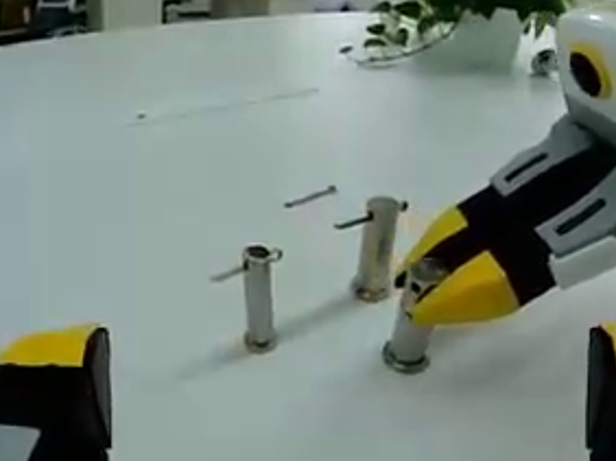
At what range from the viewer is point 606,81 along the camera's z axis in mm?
155

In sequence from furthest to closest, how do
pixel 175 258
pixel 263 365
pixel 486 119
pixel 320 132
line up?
pixel 486 119
pixel 320 132
pixel 175 258
pixel 263 365

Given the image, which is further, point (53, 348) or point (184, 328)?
point (184, 328)

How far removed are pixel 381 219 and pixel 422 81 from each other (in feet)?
1.713

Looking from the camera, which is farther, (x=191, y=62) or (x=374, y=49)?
(x=374, y=49)

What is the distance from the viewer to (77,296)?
0.267m

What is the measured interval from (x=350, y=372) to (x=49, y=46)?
0.907 m

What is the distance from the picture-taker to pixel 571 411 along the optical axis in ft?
0.685

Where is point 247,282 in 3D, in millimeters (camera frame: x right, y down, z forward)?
(-29, 26, 225)

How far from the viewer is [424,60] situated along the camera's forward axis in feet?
2.768

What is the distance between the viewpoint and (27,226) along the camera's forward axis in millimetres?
317

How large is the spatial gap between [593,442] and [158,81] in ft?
2.199

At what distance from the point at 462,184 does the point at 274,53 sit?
20.44 inches

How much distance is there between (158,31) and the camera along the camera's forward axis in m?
0.929

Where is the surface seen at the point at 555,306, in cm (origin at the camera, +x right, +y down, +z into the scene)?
(16.4, 5.9, 27.9)

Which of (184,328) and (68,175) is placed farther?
(68,175)

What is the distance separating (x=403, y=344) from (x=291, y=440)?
75mm

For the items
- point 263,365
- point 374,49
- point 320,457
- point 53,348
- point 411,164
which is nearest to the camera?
point 53,348

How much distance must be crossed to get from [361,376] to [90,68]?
67.3 cm

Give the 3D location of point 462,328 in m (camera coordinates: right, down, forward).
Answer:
(0.091, 0.062, 0.267)

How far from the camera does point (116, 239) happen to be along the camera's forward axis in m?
0.320

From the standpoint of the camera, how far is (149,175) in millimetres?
400

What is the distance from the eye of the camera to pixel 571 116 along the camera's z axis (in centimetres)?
21.0
